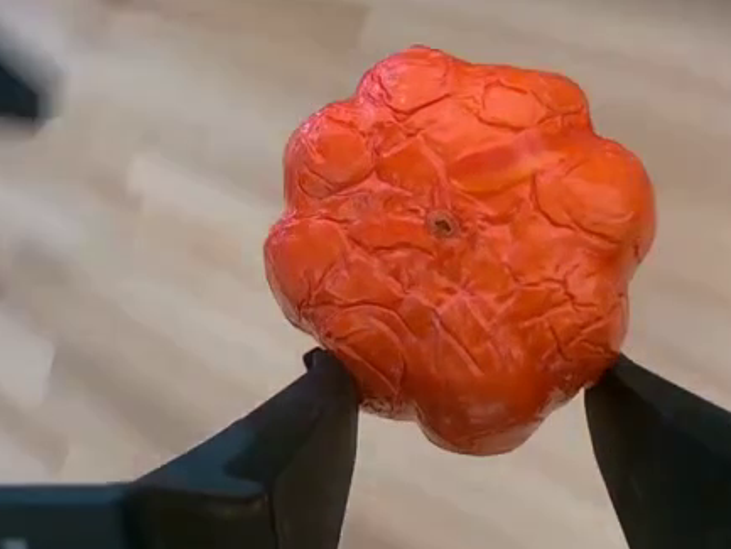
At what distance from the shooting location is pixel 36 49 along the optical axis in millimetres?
323

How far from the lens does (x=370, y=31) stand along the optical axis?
23.2 cm

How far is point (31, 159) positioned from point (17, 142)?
0.01 meters

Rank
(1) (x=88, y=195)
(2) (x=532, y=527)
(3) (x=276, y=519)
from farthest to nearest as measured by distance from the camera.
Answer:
(1) (x=88, y=195) > (2) (x=532, y=527) > (3) (x=276, y=519)

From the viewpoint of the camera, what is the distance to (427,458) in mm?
224

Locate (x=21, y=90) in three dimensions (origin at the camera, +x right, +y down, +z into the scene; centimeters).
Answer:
(-6.4, -3.4, 11.0)

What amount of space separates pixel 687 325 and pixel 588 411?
10.7cm

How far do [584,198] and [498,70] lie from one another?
0.098ft

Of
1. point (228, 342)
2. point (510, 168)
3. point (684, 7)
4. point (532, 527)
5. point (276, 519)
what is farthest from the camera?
point (228, 342)

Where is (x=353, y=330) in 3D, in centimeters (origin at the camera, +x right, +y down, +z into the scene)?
(-0.2, 1.0, 9.4)

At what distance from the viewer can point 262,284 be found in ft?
0.85

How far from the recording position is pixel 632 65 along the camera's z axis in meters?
0.19

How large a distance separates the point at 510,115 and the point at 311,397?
0.06 m

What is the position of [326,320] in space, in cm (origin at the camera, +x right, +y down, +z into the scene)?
(-0.6, 0.8, 9.7)

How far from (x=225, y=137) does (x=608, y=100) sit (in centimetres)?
17.1

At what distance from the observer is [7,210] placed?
33.5 centimetres

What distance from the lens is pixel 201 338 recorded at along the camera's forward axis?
275 millimetres

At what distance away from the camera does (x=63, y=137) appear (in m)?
0.32

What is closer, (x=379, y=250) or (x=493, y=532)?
(x=379, y=250)

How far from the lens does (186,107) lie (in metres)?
0.28

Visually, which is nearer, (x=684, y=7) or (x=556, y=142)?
(x=556, y=142)

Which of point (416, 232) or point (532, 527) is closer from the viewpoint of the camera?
point (416, 232)

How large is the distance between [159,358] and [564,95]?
0.816 feet
